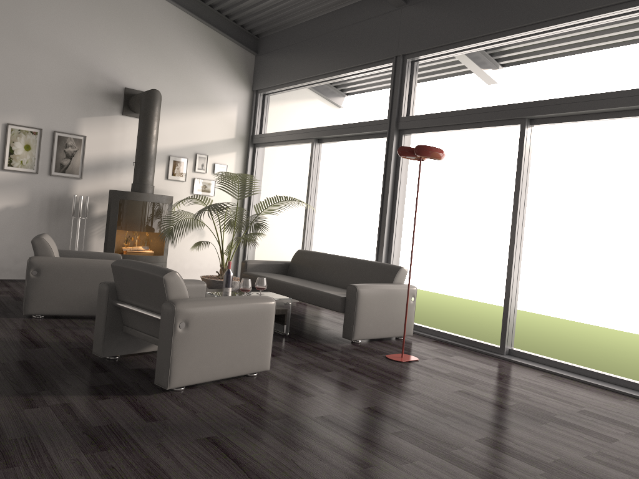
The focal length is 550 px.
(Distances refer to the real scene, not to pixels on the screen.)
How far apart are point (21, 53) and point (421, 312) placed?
6053 mm

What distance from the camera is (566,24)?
4.85 meters

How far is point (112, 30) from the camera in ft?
24.6

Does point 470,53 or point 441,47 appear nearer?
point 441,47

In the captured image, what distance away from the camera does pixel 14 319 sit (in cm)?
478

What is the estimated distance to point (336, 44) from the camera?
23.8 ft

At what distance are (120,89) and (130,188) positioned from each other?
1360 millimetres

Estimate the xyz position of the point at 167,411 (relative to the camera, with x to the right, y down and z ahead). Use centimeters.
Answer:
(-81, 104, 296)

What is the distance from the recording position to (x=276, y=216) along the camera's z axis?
931 centimetres

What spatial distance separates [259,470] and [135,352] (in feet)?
6.15

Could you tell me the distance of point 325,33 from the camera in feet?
24.5

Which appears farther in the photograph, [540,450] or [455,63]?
[455,63]

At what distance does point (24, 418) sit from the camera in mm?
2698

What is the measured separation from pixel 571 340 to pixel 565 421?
10.7 ft

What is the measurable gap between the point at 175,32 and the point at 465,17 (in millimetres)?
4375

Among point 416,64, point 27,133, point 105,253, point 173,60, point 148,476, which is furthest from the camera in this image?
point 173,60

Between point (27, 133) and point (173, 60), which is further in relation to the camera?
point (173, 60)

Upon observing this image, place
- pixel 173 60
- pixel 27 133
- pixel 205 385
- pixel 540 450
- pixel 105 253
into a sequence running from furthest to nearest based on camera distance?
pixel 173 60
pixel 27 133
pixel 105 253
pixel 205 385
pixel 540 450

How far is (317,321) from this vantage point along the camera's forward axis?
6021 mm

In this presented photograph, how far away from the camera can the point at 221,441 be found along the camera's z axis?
2.65m

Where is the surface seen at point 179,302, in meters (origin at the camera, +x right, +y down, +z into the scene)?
(-0.83, 0.50, 3.26)

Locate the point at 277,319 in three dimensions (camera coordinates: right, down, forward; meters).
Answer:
(-0.40, 0.96, 5.22)

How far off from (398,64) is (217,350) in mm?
4205
